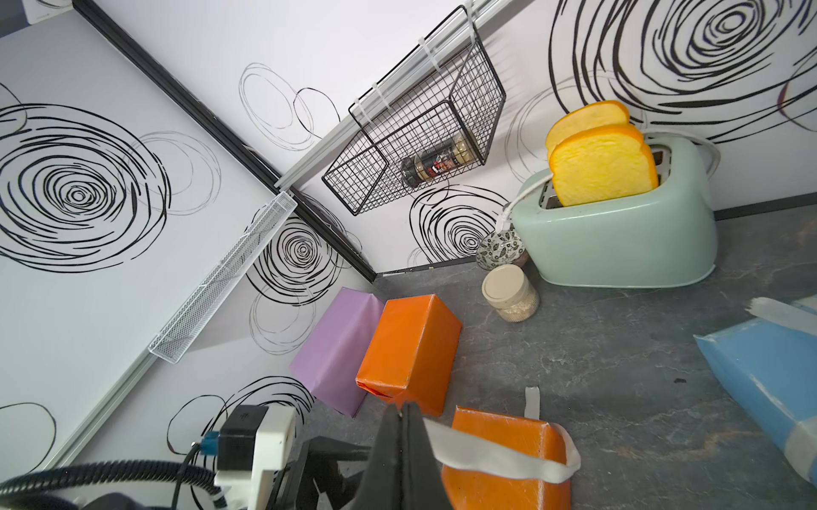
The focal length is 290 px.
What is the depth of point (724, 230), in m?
0.408
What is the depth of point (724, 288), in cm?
36.8
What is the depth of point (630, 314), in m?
0.420
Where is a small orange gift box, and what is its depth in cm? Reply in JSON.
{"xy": [404, 372], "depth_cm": 48.6}
